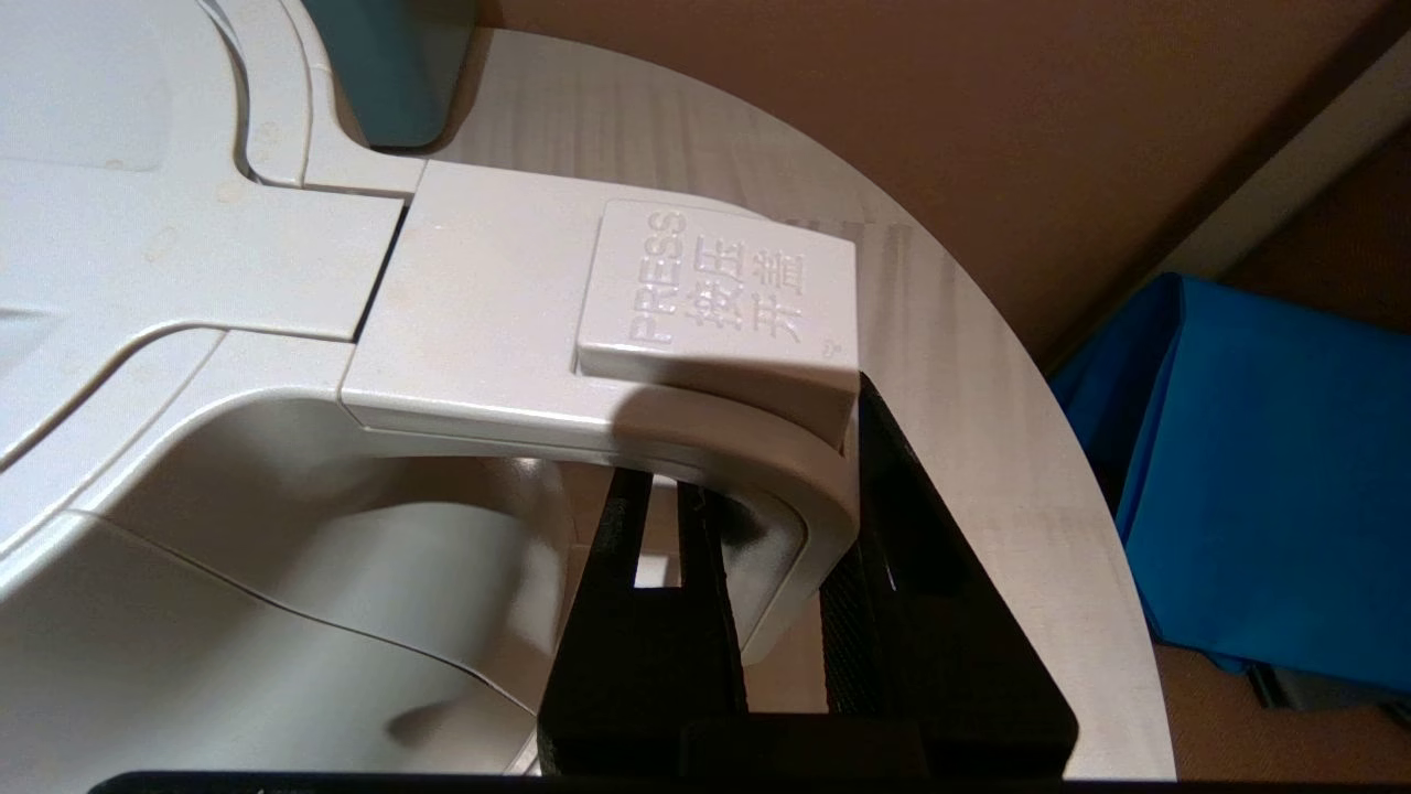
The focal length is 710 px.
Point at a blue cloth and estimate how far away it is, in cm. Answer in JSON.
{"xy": [1231, 393], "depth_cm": 43.4}
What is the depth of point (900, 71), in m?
0.389
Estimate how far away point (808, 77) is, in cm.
40.3
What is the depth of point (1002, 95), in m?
0.398
